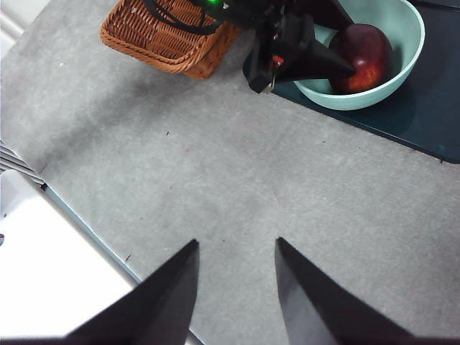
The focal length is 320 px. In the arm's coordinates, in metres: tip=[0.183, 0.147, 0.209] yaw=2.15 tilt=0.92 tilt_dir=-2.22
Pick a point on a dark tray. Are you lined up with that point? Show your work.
Dark tray: at (419, 118)
Spot straight below the gripper: (325, 300)
Gap right in the picture ≈ 0.105 m
Gap up in the picture ≈ 0.152 m
Picture right, in the arm's axes = (cos(yaw), sin(yaw)) = (cos(2.15), sin(2.15)) = (-0.547, 0.837)
Picture up, in the arm's axes = (-sin(yaw), cos(yaw)) = (-0.837, -0.547)
Move = gap right × picture right + gap up × picture up = 0.105 × (-0.547, 0.837) + 0.152 × (-0.837, -0.547) = (-0.185, 0.005) m
Target = tip + move = (0.183, 0.147) + (-0.185, 0.005) = (-0.002, 0.152) m
Distance to move = √((-0.185)² + 0.005²) = 0.185 m
Lined up (within 0.02 m)? 0.185 ≥ 0.02, so no
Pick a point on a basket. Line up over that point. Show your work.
Basket: at (131, 31)
Spot straight below the gripper: (325, 300)
Gap right in the picture ≈ -0.221 m
Gap up in the picture ≈ 0.366 m
Picture right, in the arm's axes = (cos(yaw), sin(yaw)) = (cos(2.15), sin(2.15)) = (-0.547, 0.837)
Picture up, in the arm's axes = (-sin(yaw), cos(yaw)) = (-0.837, -0.547)
Move = gap right × picture right + gap up × picture up = -0.221 × (-0.547, 0.837) + 0.366 × (-0.837, -0.547) = (-0.185, -0.385) m
Target = tip + move = (0.183, 0.147) + (-0.185, -0.385) = (-0.002, -0.238) m
Distance to move = √((-0.185)² + (-0.385)²) = 0.427 m
Lined up before moving (within 0.02 m)? 0.427 ≥ 0.02, so no
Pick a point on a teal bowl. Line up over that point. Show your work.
Teal bowl: at (395, 17)
Spot straight below the gripper: (325, 300)
Gap right in the picture ≈ 0.103 m
Gap up in the picture ≈ 0.232 m
Picture right, in the arm's axes = (cos(yaw), sin(yaw)) = (cos(2.15), sin(2.15)) = (-0.547, 0.837)
Picture up, in the arm's axes = (-sin(yaw), cos(yaw)) = (-0.837, -0.547)
Move = gap right × picture right + gap up × picture up = 0.103 × (-0.547, 0.837) + 0.232 × (-0.837, -0.547) = (-0.251, -0.041) m
Target = tip + move = (0.183, 0.147) + (-0.251, -0.041) = (-0.068, 0.106) m
Distance to move = √((-0.251)² + (-0.041)²) = 0.254 m
Lined up before moving (within 0.02 m)? 0.254 ≥ 0.02, so no
